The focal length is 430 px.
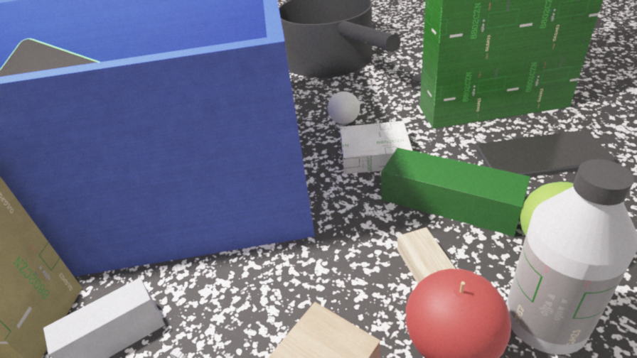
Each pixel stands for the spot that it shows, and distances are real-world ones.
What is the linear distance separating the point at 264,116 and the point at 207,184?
0.091 m

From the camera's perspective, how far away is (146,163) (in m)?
0.385

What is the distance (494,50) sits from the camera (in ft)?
1.779

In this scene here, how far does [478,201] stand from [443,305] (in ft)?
0.523

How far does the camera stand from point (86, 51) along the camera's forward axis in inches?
22.03

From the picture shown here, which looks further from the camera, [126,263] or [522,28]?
[522,28]

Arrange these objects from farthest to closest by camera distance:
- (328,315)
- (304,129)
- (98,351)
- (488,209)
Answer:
1. (304,129)
2. (488,209)
3. (98,351)
4. (328,315)

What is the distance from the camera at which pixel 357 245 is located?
0.457m

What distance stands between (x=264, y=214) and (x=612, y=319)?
32.3 cm

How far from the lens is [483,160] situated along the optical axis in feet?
1.761

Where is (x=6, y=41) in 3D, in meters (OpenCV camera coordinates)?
(-0.389, -0.171, 0.540)

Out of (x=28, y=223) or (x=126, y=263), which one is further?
(x=126, y=263)

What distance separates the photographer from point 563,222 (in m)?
0.286

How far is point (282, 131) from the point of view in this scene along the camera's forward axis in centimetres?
38.3

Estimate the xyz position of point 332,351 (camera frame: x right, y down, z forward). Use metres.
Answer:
(0.010, 0.126, 0.315)

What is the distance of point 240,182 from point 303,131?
23.9 cm

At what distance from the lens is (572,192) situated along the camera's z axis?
28.7cm
